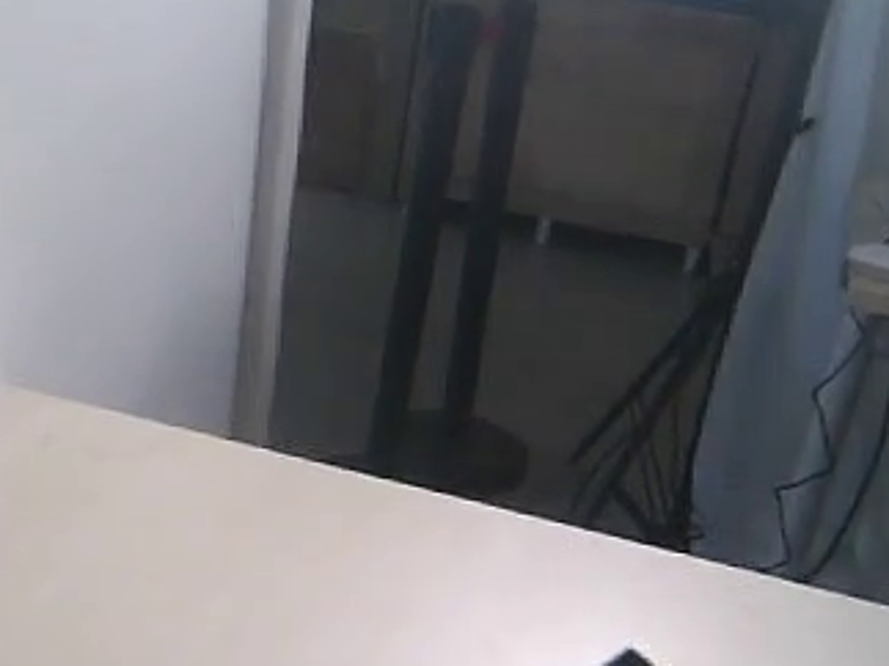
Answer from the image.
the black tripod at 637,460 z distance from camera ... 101.8 inches
